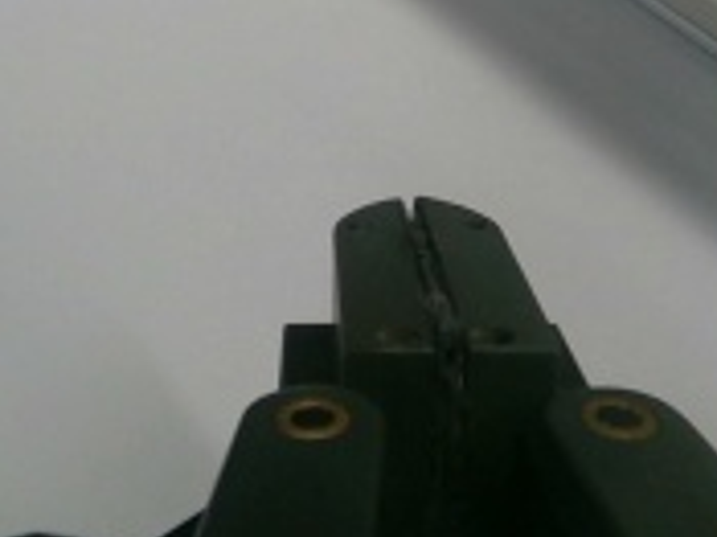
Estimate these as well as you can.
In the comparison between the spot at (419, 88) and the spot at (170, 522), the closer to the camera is the spot at (170, 522).
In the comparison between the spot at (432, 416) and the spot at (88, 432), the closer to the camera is the spot at (432, 416).
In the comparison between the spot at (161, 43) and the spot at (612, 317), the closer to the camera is the spot at (612, 317).
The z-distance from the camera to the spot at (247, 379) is 18.9 cm.
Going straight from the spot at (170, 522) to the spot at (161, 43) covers 12.9 cm.
